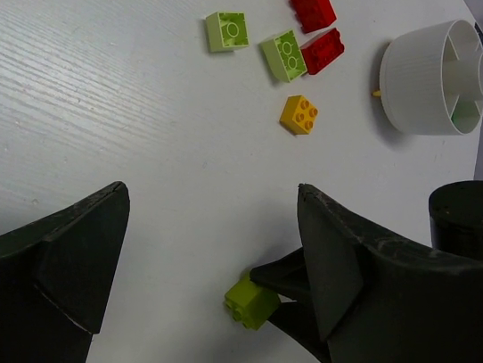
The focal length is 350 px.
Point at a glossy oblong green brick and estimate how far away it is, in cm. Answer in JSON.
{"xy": [282, 54], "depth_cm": 35.9}
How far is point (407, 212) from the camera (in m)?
0.555
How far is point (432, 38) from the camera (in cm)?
42.4
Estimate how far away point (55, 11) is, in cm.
24.9
